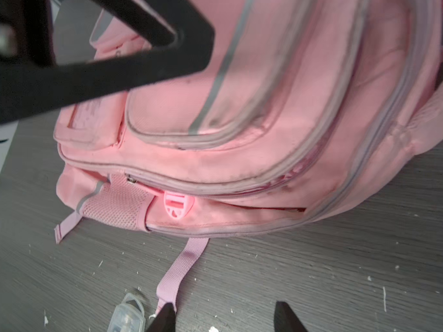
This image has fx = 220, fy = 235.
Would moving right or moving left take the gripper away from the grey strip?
right

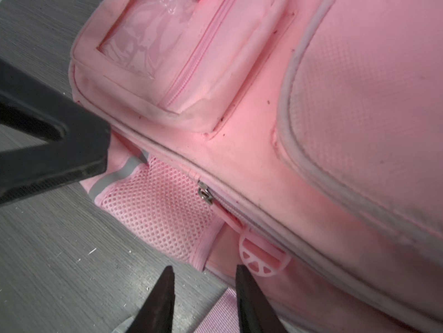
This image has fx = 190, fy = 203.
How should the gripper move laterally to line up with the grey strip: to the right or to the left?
left

